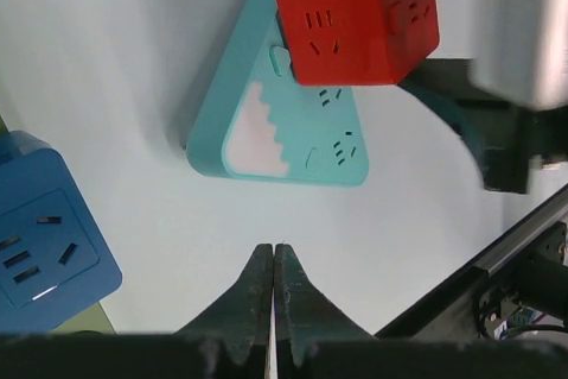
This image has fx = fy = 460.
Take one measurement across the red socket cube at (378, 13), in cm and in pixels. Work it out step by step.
Physical size ≈ 7.6 cm
Opposite edges: (285, 34), (434, 2)
Size in the image = √((434 - 285)² + (34 - 2)²) = 152 px
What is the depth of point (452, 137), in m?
0.423
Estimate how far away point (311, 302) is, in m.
0.096
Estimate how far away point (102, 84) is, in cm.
23.5
